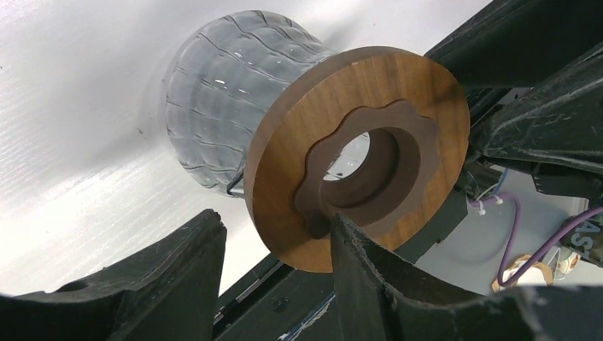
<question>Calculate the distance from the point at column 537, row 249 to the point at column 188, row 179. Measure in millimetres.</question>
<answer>677 mm</answer>
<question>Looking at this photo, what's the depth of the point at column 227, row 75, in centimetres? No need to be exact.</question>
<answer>19 cm</answer>
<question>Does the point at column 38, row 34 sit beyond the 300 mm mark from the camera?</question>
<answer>nope</answer>
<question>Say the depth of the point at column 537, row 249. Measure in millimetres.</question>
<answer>672 mm</answer>
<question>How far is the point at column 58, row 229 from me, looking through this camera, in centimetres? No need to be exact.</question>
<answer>19 cm</answer>
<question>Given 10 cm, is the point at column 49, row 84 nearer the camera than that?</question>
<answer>nope</answer>
